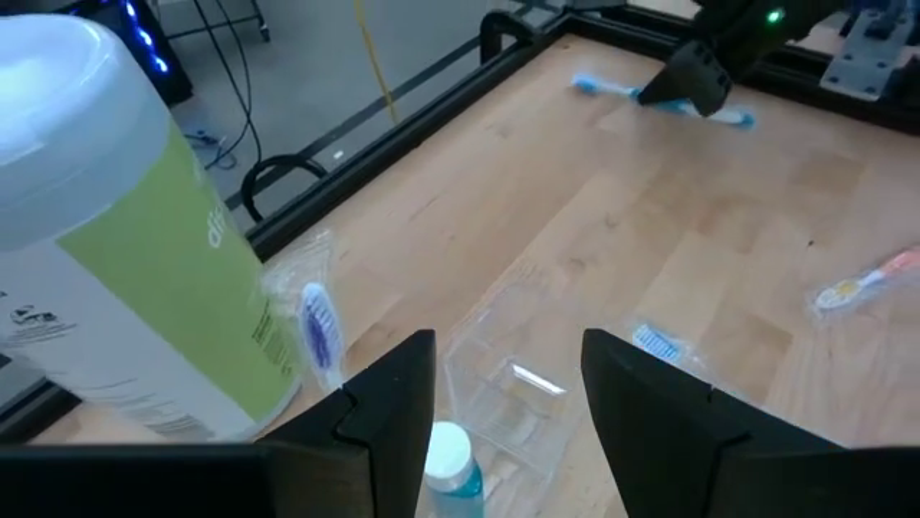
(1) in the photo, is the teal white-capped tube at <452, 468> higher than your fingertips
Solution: No.
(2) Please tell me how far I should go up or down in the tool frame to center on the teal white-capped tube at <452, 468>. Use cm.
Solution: Down by 8.5 cm.
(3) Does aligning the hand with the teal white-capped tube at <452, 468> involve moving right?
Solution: No.
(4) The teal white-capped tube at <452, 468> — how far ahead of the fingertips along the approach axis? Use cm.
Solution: 5.0 cm.
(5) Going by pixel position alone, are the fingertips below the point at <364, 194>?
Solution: Yes.
